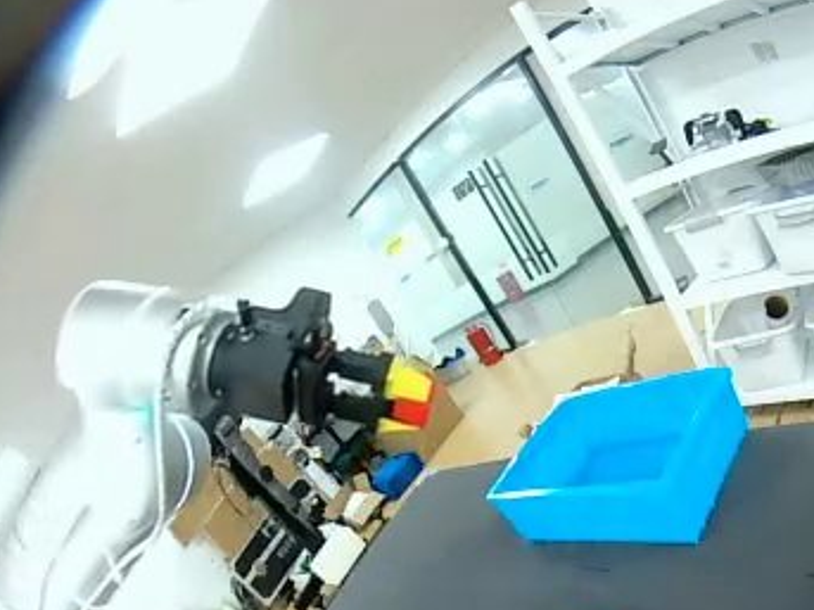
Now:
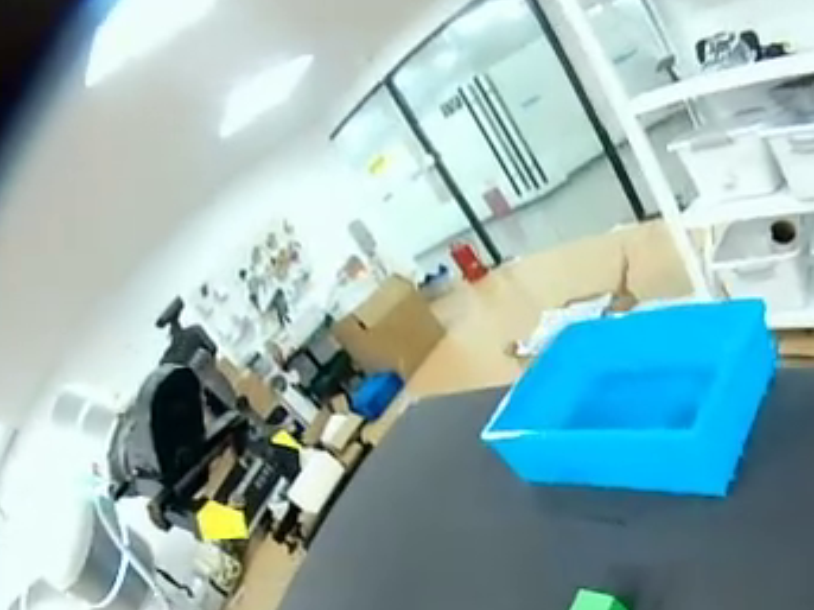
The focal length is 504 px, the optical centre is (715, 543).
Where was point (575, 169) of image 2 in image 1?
[584, 253]
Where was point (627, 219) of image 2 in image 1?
[635, 302]
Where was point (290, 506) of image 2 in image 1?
[312, 578]
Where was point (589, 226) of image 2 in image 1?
[600, 310]
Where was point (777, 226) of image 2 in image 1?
[770, 302]
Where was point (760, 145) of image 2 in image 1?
[749, 223]
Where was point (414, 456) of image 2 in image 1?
[425, 521]
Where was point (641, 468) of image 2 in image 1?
[624, 518]
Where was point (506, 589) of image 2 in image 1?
out of view
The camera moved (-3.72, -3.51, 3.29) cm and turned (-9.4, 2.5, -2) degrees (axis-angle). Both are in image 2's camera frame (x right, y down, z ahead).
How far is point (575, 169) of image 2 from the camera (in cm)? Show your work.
In image 1: (584, 253)
Lens distortion: too large to triangulate
Depth ≈ 274.3 cm
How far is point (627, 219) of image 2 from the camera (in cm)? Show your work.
In image 1: (635, 302)
Lens distortion: too large to triangulate
Depth ≈ 305.5 cm
